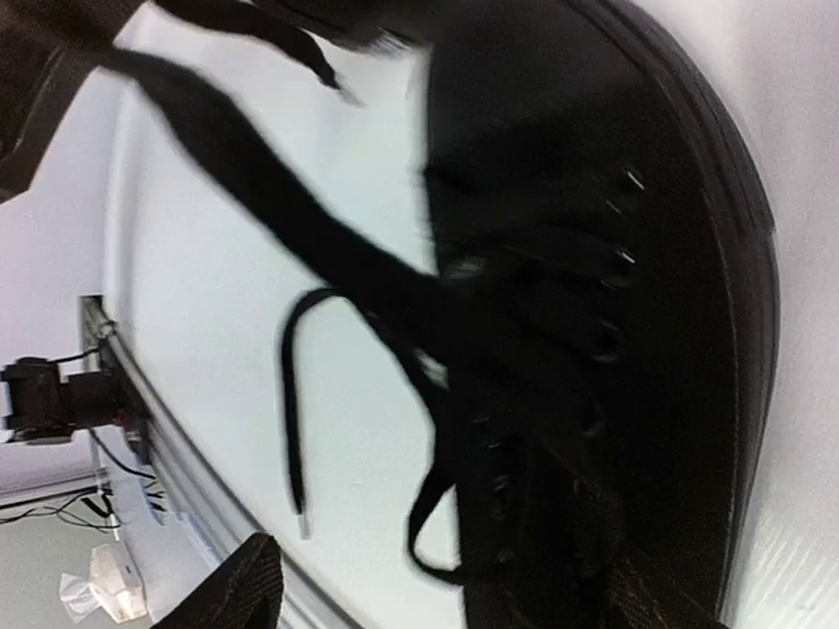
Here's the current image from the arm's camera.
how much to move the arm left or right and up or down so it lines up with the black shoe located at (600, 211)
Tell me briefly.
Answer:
Go 32mm to the right and 65mm up.
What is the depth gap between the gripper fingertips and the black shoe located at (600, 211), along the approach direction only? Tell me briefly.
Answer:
Approx. 32mm.
